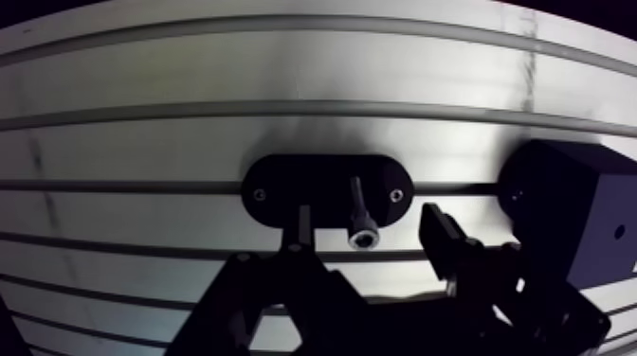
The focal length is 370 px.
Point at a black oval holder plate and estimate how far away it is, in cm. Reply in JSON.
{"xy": [290, 181], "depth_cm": 21.3}
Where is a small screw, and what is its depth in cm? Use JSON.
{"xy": [396, 194], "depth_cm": 21.5}
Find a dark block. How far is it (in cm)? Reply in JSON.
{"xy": [567, 182], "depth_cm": 17.3}
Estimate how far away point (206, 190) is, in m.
0.231
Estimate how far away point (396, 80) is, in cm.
20.0
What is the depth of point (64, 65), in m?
0.195
